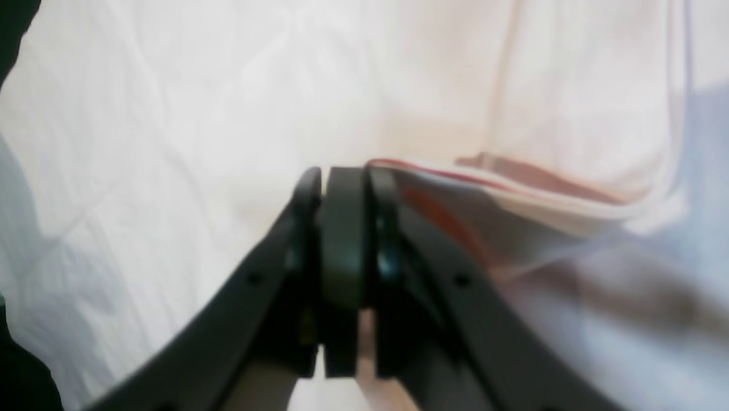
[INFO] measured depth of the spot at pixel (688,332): 13 cm.
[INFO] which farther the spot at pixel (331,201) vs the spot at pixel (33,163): The spot at pixel (33,163).
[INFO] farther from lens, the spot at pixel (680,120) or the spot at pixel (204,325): The spot at pixel (680,120).
